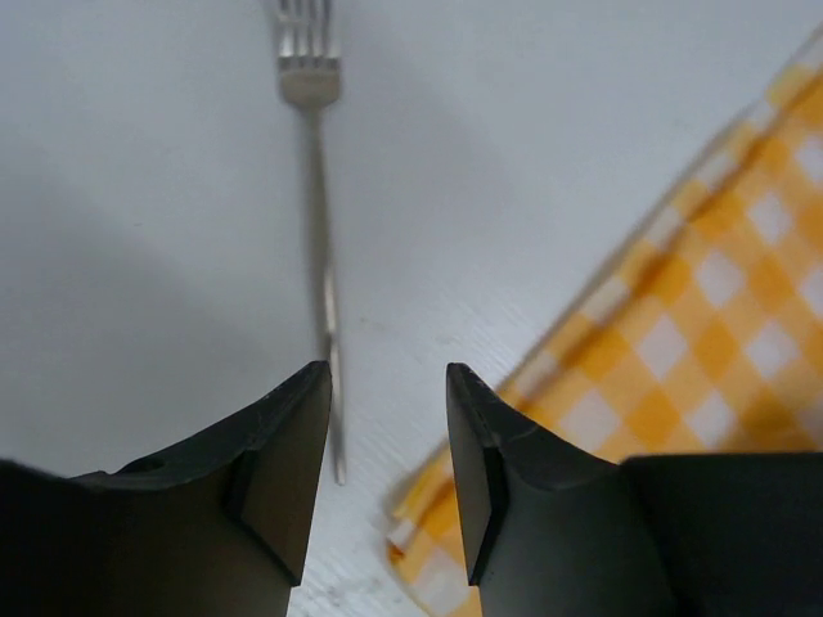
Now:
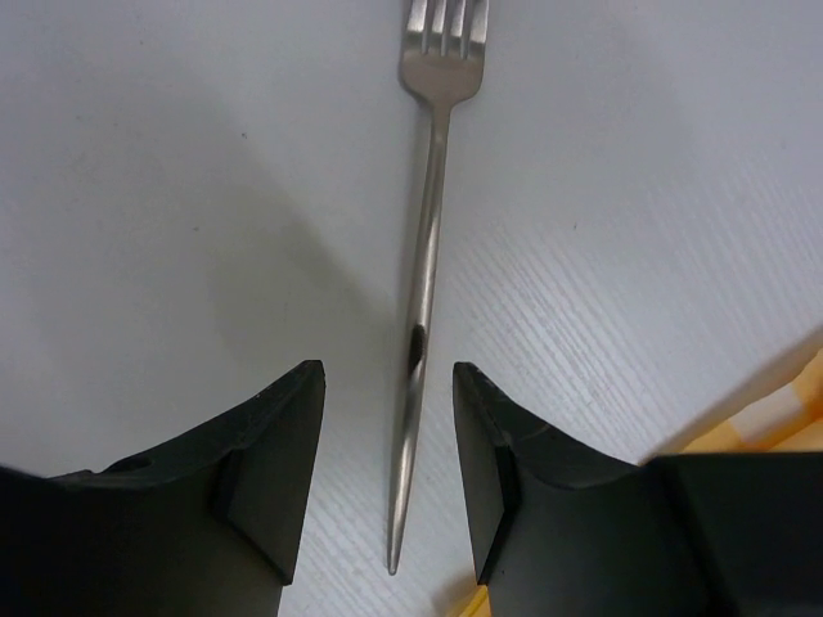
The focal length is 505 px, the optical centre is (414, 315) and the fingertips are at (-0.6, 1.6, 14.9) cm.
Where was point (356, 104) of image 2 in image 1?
[251, 117]
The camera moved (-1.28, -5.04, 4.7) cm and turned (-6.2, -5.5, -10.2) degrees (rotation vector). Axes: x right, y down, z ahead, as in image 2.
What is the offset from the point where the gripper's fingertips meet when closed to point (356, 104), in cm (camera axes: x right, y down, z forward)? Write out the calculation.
In image 1: (251, 117)
Lens distortion: small
Without the rotation = (251, 117) rotated by (6.2, 5.5, 10.2) degrees = (339, 34)
Shift in y = 34 - 104 = -70 px
Pixels from centre = 34 - 315 = -281 px
Depth = (focal length * move down - pixels from centre * move ahead) / shift = (505 * (-5.04) - (-281) * 4.7) / (-70) = (-2545.2 - (-1320.7)) / (-70) = -1224.5 / (-70) = 17.5 cm
Right of the camera = (x - centre x) * depth / focal length = (356 - 414) * 17.5 / 505 = -2.0 cm
Down from the camera = (y - centre y) * depth / focal length = (104 - 315) * 17.5 / 505 = -7.3 cm
Offset = (right, down, depth) - fingertips = (-2.0, -7.3, 17.5) - (-0.6, 1.6, 14.9) = (-1.4, -8.9, 2.6) cm
Between the fingers? no
